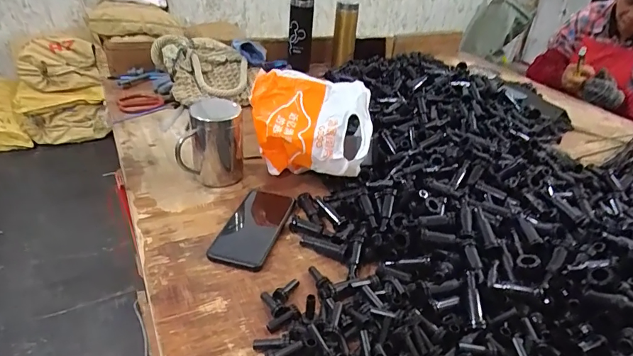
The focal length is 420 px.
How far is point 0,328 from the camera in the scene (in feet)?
3.985

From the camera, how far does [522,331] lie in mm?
446

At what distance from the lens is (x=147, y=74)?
100.1cm

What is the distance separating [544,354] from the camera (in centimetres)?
43.6

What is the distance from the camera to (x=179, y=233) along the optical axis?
567mm

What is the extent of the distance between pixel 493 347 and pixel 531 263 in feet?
0.387

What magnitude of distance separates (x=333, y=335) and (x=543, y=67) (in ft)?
4.217

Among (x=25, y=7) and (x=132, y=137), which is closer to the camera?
(x=132, y=137)

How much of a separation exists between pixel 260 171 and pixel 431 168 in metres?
0.278

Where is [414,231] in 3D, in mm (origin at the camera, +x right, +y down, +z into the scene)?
(123, 67, 526)

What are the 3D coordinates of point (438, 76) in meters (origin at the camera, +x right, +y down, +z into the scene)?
(0.282, -0.235, 0.973)

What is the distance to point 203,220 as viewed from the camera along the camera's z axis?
594mm

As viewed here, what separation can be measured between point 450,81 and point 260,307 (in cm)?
69.7

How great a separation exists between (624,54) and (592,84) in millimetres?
203

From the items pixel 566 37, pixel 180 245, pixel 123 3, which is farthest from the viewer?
pixel 123 3

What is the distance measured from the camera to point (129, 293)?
4.455 feet

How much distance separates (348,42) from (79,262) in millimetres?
1162

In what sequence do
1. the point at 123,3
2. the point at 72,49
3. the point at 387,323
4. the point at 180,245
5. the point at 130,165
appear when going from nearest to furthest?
1. the point at 387,323
2. the point at 180,245
3. the point at 130,165
4. the point at 72,49
5. the point at 123,3

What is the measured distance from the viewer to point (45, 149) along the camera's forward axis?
1.966 meters

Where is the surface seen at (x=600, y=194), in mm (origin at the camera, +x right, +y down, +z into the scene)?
(432, 25, 637)

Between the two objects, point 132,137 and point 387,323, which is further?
point 132,137

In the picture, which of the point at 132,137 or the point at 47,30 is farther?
the point at 47,30

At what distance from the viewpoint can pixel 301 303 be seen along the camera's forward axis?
1.618ft
